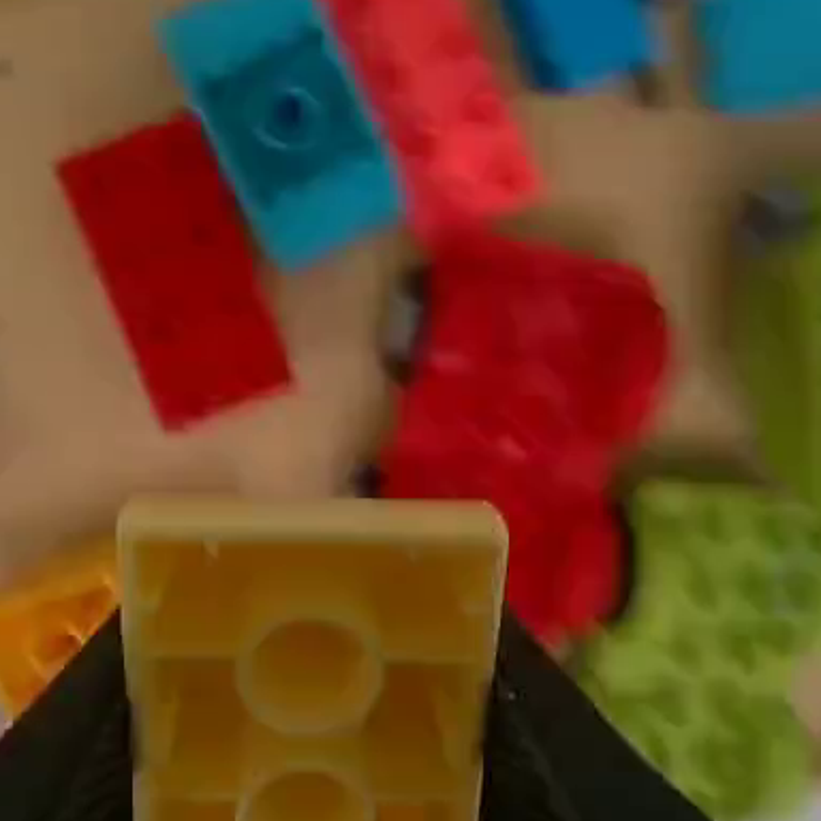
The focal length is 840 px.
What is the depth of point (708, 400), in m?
0.22
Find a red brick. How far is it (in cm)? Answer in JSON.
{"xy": [176, 268], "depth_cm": 18.3}
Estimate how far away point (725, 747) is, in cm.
20.9
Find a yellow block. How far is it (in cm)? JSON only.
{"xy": [311, 610], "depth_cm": 7.1}
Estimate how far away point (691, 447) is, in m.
0.22
